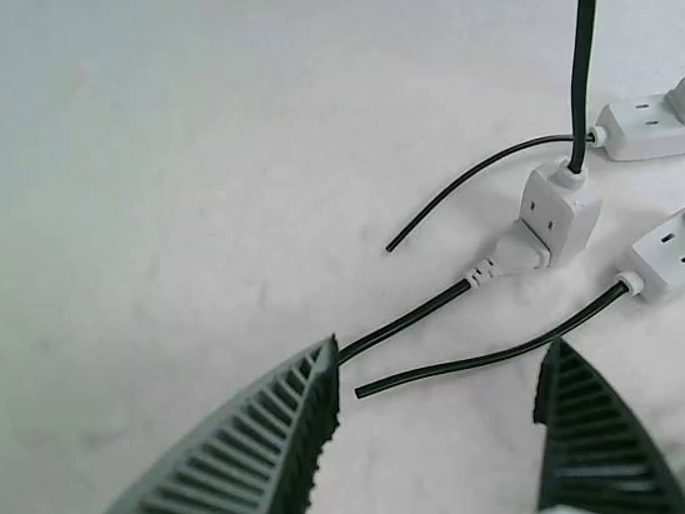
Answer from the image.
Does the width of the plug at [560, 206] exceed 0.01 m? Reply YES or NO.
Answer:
YES.
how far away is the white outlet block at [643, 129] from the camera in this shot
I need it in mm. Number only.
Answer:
254
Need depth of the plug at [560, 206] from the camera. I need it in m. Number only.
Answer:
0.212
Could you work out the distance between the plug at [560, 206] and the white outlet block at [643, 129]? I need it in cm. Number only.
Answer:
7.6
